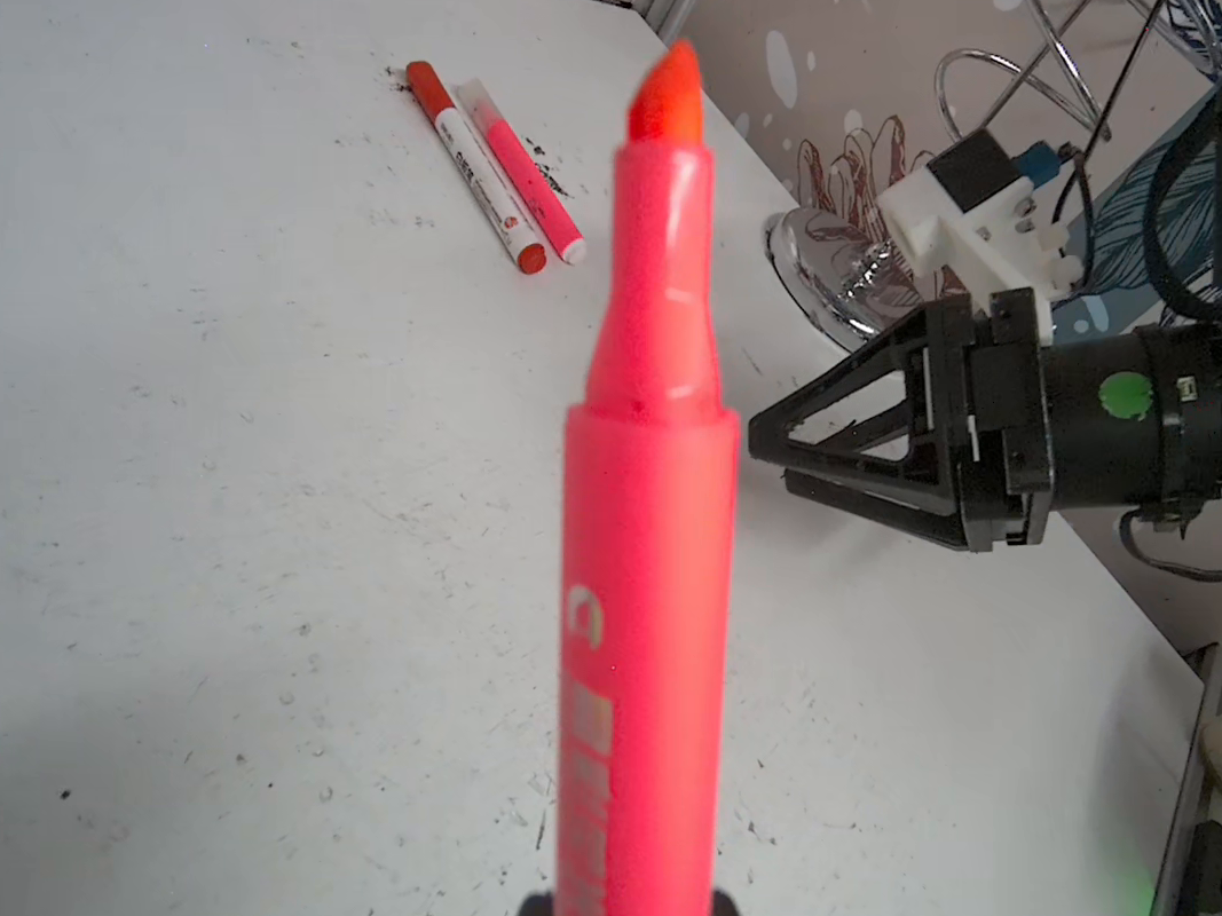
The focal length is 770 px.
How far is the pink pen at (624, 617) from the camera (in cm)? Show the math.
Physical span ~ 1.4 cm
Endpoints: (561, 614), (728, 622)
Span in the image = sqrt((728 - 561)**2 + (622 - 614)**2) = 167 px
Depth = focal length * physical span / span in the image = 770 * 1.4 / 167 = 6.5 cm
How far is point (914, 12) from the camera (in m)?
0.627
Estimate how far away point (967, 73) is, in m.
0.610
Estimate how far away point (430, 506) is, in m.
0.294
